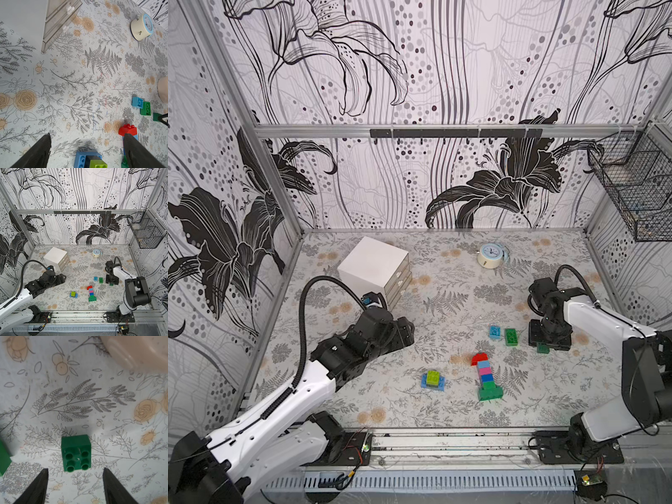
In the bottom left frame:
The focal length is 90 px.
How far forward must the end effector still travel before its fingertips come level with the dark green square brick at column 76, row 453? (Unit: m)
0.010m.

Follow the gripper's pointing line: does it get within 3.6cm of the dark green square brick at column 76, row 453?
Yes.

